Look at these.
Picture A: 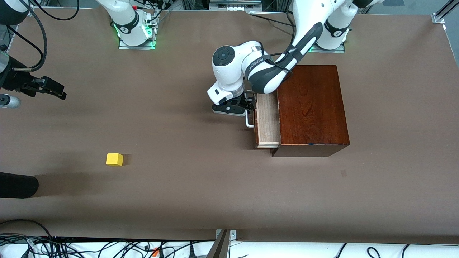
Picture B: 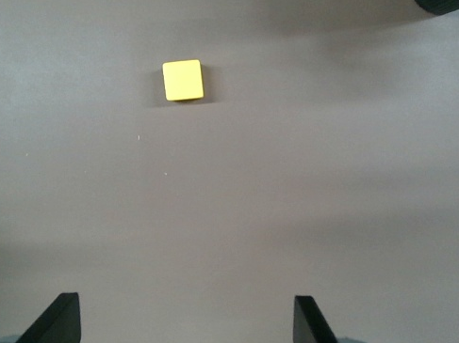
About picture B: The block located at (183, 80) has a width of 5.0 cm.
